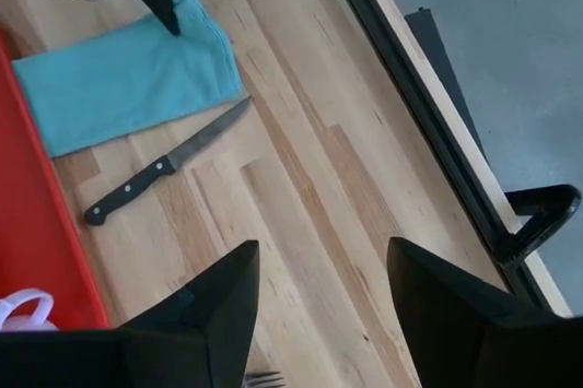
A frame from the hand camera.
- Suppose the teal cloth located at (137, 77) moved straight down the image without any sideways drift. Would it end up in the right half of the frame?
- No
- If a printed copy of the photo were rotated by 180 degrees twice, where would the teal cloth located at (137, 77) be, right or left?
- Left
